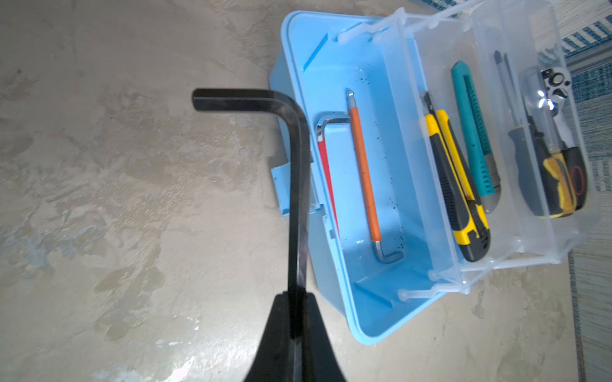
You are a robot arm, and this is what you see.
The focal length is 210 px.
Work out how far the yellow-and-black utility knife near (453, 185) is from the camera's viewpoint. -> 204 mm
